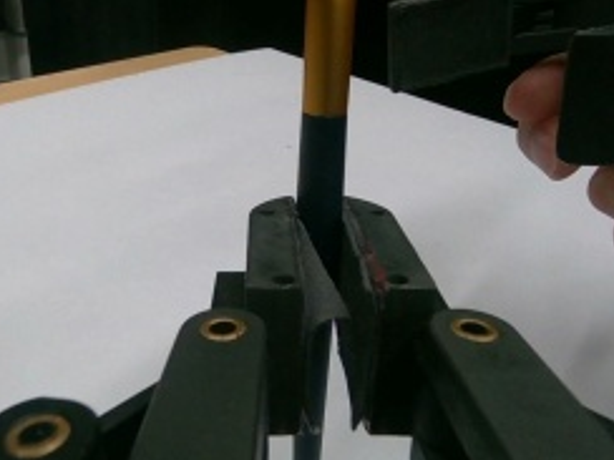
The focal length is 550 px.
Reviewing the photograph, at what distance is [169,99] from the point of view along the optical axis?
17.87 inches

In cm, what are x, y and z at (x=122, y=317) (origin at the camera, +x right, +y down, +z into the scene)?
(-8.0, 3.8, 23.1)

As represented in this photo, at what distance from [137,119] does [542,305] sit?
0.305 meters

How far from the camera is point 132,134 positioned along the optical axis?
387 mm

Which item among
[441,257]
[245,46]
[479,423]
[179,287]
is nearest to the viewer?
[479,423]

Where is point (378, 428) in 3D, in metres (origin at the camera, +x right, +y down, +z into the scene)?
(0.010, 0.029, 0.081)

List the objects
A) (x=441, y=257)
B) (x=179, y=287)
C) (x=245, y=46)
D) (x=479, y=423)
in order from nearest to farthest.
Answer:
1. (x=479, y=423)
2. (x=179, y=287)
3. (x=441, y=257)
4. (x=245, y=46)

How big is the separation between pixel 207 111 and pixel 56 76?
193 millimetres

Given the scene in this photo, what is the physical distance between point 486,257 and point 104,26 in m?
2.195

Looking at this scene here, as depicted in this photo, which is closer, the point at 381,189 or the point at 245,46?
the point at 381,189

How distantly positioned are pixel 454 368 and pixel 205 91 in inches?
17.76

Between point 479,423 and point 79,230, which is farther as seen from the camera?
point 79,230

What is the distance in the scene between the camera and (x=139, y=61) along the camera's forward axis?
0.598 m

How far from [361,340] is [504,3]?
0.383 feet

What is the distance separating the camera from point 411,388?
0.264 feet

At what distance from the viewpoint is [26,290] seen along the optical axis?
235mm

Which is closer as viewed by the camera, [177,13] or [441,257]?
[441,257]

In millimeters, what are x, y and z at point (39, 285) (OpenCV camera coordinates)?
(-122, 25, 239)

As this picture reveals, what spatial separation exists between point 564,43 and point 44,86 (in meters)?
0.470

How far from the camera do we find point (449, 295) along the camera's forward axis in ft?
0.926

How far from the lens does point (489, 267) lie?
31.0 cm

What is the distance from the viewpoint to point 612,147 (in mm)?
100

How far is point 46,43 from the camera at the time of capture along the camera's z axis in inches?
77.02
